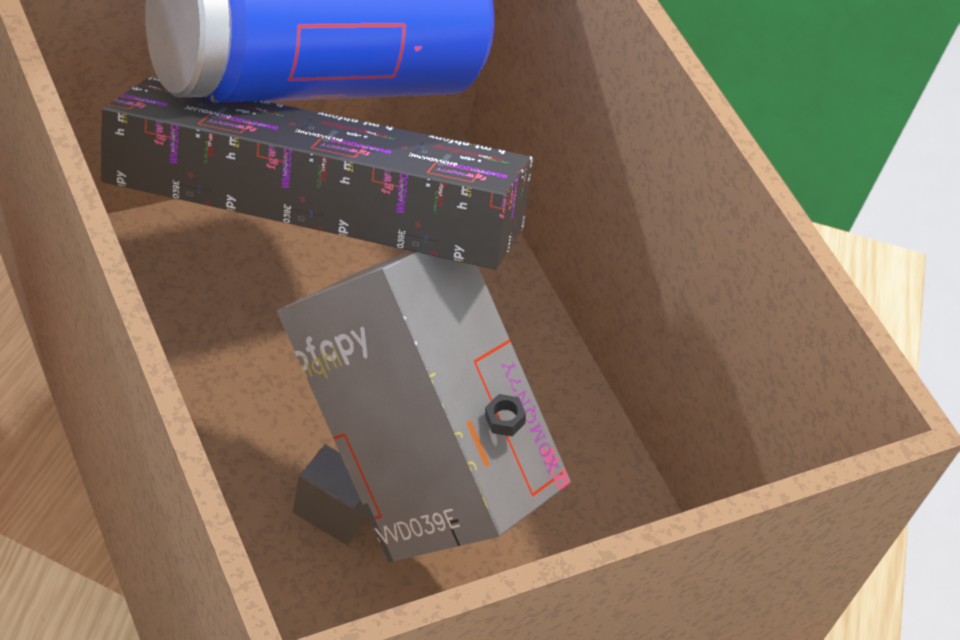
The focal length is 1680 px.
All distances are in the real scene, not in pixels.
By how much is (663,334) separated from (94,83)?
0.32 meters

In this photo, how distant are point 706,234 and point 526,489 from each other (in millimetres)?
153

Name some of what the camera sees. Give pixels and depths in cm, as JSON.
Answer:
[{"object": "nut", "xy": [507, 405], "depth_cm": 75.1}, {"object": "block", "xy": [329, 497], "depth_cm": 82.6}]

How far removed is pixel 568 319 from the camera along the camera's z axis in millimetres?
964

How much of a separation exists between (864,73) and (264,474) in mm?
598

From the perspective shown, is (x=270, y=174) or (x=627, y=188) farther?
(x=627, y=188)

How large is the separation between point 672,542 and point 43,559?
0.35 m

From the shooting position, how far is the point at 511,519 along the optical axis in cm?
74.7

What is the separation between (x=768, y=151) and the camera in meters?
1.31

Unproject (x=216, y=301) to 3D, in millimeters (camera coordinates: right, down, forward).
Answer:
(-146, -10, 930)

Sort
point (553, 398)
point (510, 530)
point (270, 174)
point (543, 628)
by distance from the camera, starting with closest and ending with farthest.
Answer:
point (543, 628)
point (270, 174)
point (510, 530)
point (553, 398)

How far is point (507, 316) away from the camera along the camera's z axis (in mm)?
958

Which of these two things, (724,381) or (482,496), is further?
(724,381)

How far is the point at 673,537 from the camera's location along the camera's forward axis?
2.059 feet

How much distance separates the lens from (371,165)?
735mm

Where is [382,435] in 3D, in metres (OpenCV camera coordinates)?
(-0.044, 0.052, 0.760)

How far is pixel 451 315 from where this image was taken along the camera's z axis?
0.75 m

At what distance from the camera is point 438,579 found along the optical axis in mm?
847
